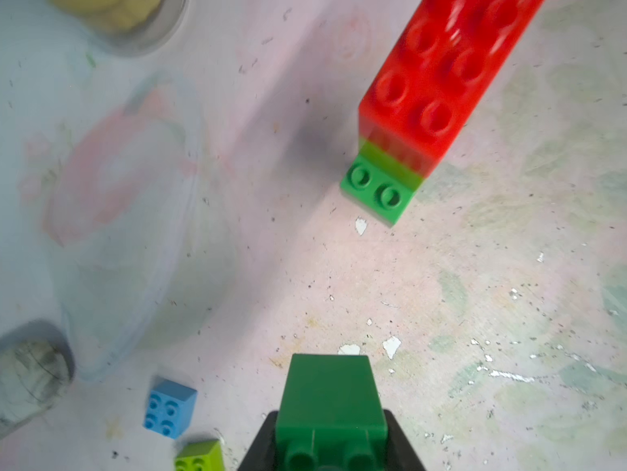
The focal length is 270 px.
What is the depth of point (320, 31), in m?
0.22
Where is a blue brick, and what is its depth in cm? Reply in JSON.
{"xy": [172, 398], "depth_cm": 22.0}
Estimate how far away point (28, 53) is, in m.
0.25
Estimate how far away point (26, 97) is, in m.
0.25
